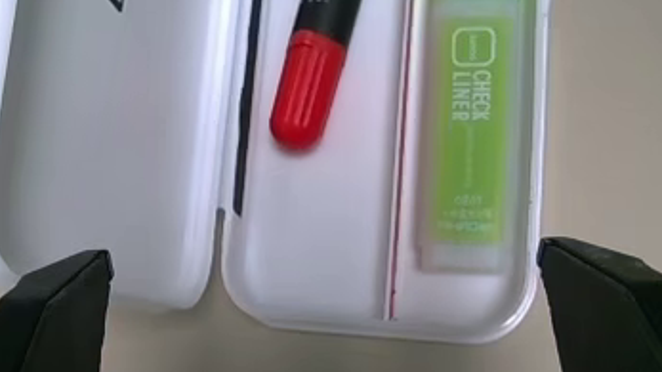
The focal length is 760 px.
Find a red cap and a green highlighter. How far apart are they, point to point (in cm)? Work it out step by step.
Red cap: pixel (313, 58), depth ~ 21.8 cm
Green highlighter: pixel (474, 67), depth ~ 20.9 cm
Difference across the image ~ 4.4 cm
Depth difference = 21.8 - 20.9 = 0.9 cm
Total distance = sqrt(difference across the image**2 + depth difference**2) = sqrt(4.4**2 + 0.9**2) = 4.5 cm
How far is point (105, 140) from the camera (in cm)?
18.2
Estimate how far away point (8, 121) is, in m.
0.150
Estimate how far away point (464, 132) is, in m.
0.206
